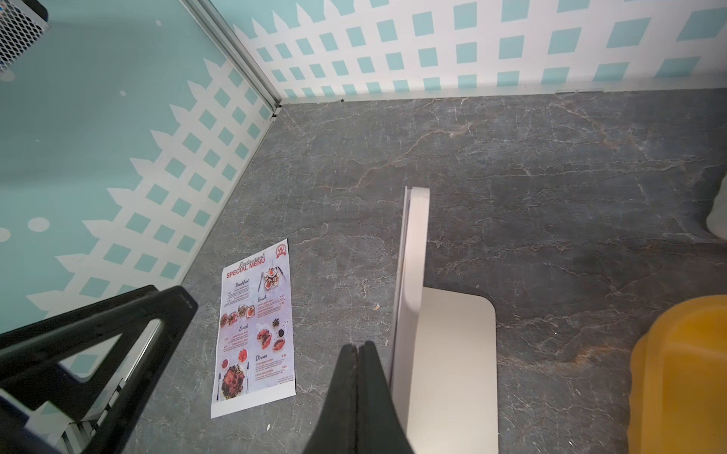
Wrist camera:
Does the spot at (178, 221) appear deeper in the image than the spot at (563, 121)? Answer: yes
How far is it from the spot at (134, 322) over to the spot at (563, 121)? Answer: In the real scene, the spot at (134, 322) and the spot at (563, 121) are separated by 45.6 centimeters, point to point.
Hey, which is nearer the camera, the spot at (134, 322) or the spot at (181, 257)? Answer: Between the spot at (134, 322) and the spot at (181, 257), the one closer to the camera is the spot at (134, 322).
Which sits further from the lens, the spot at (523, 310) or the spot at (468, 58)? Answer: Of the spot at (468, 58) and the spot at (523, 310), the camera is farther from the spot at (468, 58).
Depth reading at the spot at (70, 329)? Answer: The distance from the camera to the spot at (70, 329) comes out to 9.6 centimeters.
